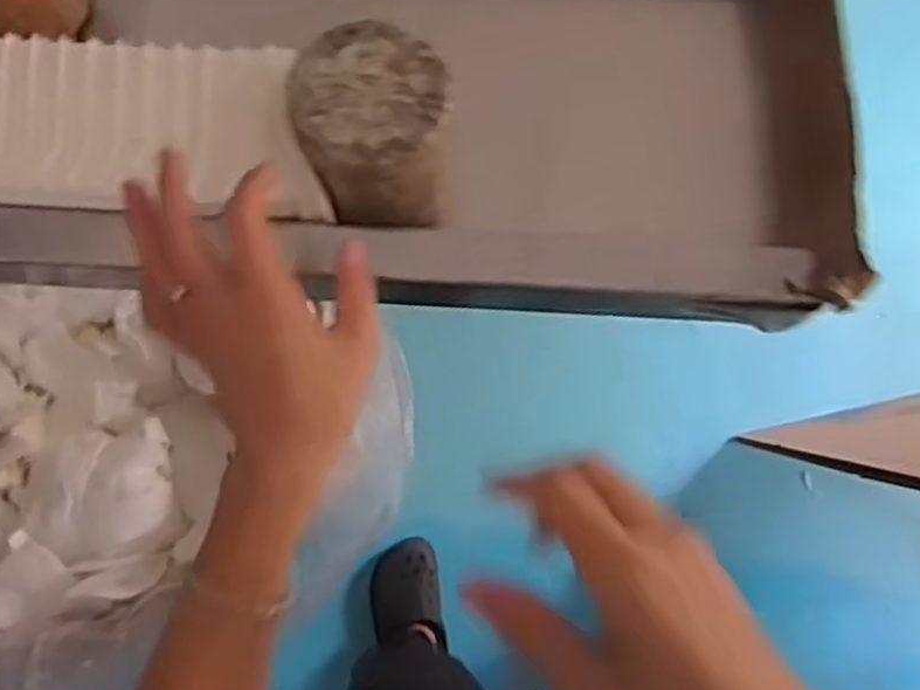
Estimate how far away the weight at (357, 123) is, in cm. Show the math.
Opposite edges: (368, 20), (368, 227)
Physical span ≈ 12.2 cm
Apparent span = 227 - 20 = 207 px
Focal length ≈ 880 px
Depth = focal length * physical span / apparent span = 880 * 12.2 / 207 = 51.9 cm
